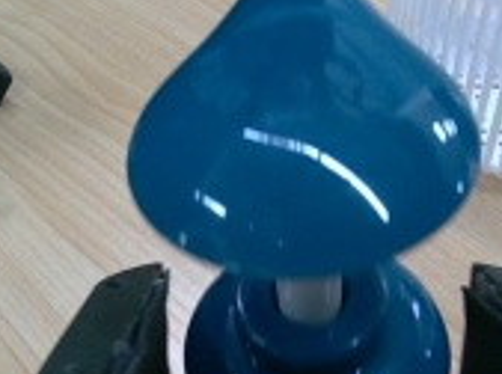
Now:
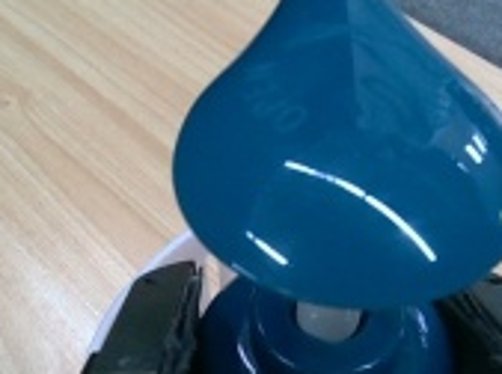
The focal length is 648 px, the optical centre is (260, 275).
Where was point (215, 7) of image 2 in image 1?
out of view
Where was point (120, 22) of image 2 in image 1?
out of view
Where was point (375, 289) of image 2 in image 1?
on the gripper
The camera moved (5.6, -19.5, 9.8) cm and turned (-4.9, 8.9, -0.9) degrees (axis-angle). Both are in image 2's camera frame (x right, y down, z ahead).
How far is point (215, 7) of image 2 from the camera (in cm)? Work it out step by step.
In image 1: out of view, so can't triangulate
Depth: about 36.3 cm
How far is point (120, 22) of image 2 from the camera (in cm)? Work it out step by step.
In image 1: out of view, so can't triangulate
Depth: about 35.3 cm
